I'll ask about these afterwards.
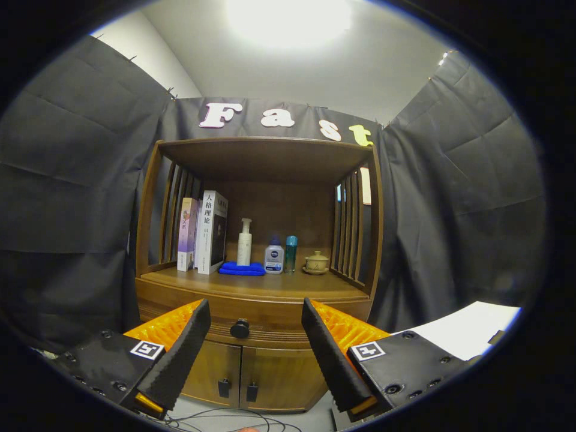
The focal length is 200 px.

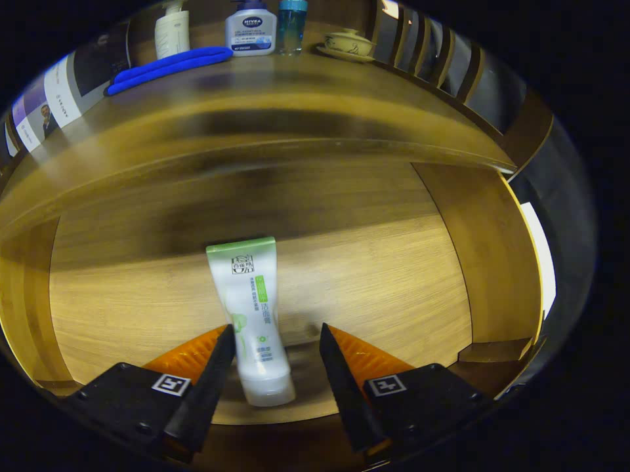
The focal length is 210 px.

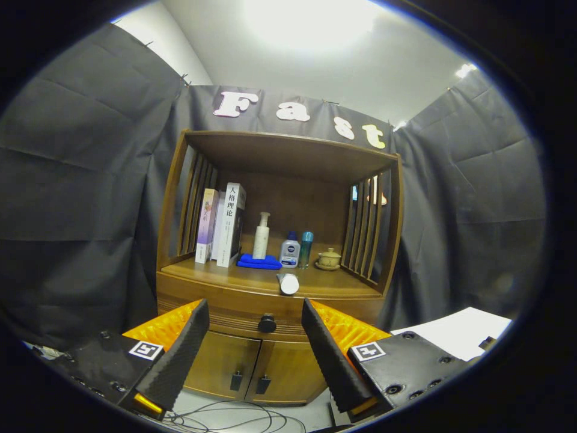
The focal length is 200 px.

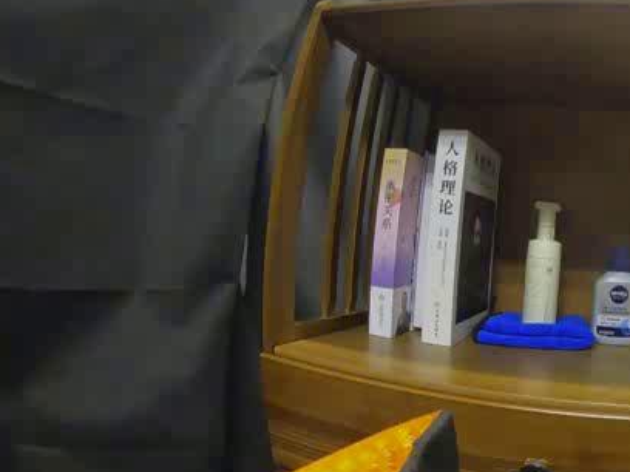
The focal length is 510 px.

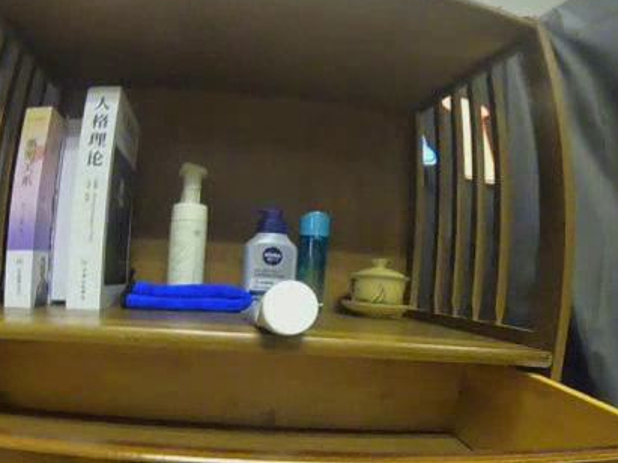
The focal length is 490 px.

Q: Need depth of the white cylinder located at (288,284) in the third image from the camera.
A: ~368mm
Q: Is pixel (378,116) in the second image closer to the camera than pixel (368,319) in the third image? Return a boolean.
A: true
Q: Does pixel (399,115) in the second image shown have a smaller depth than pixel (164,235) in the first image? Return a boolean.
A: true
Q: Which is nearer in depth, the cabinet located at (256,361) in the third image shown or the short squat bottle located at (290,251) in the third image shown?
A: the cabinet
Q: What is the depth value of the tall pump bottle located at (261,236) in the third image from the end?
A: ~631mm
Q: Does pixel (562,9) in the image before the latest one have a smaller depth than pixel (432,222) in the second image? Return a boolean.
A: false
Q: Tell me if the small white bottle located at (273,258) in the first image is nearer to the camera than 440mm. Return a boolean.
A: false
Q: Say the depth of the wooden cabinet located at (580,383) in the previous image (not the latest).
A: ~379mm
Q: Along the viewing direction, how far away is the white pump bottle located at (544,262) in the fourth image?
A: ~568mm
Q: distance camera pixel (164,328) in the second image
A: ~122mm
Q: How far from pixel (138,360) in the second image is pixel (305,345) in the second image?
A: ~146mm
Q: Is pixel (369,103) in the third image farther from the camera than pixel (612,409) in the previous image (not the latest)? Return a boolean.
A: true
